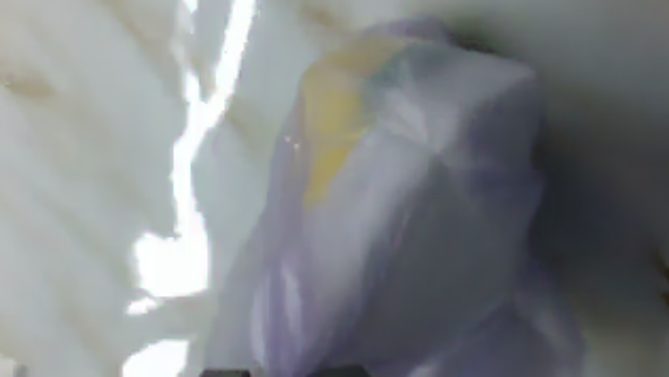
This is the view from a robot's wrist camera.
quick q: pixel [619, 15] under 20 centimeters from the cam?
no

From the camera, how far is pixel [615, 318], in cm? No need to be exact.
46 centimeters

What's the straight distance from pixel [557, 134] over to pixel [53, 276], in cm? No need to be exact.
37 centimeters

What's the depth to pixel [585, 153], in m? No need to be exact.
0.43 meters

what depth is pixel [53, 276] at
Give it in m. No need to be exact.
0.65 meters

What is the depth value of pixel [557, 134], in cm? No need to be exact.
43 centimeters

